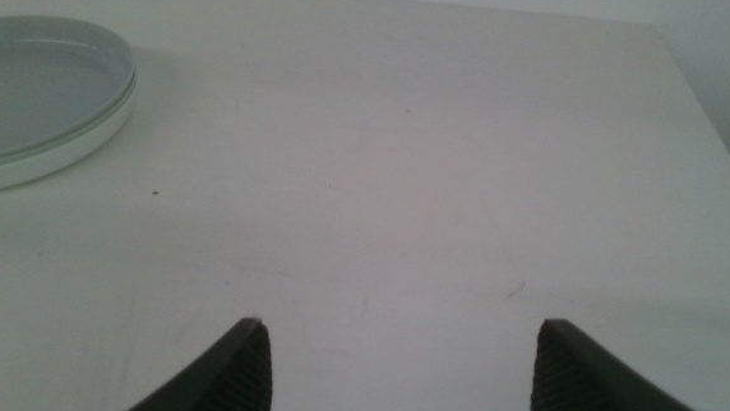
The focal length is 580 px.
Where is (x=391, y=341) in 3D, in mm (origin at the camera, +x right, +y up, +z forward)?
(12, -63, 268)

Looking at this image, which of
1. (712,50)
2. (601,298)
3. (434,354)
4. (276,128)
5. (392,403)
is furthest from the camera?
(712,50)

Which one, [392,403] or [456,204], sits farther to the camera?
[456,204]

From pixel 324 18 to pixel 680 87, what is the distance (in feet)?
1.056

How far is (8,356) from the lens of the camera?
10.00 inches

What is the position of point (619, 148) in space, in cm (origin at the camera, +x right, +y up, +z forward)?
(17.7, 4.0, 40.2)

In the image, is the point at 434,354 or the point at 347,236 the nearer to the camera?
the point at 434,354

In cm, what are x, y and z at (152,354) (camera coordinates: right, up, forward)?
(-9.5, -6.6, 25.8)

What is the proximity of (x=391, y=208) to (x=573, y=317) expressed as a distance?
0.386 feet

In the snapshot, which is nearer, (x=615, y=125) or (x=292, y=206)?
(x=292, y=206)

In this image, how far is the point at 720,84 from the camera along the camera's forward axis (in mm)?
601

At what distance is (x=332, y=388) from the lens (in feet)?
0.814

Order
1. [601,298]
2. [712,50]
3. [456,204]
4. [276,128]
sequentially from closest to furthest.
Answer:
[601,298] → [456,204] → [276,128] → [712,50]

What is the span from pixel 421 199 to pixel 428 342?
4.17 inches

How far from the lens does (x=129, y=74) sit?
15.84 inches

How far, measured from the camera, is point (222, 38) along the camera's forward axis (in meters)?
0.512

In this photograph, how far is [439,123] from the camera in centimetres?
41.7

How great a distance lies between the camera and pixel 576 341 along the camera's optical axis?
103 mm

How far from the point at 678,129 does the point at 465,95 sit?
15.8cm

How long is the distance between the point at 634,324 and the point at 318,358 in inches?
6.09

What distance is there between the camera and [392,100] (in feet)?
1.445

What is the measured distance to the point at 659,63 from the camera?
20.21 inches

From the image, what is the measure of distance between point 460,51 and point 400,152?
0.563ft
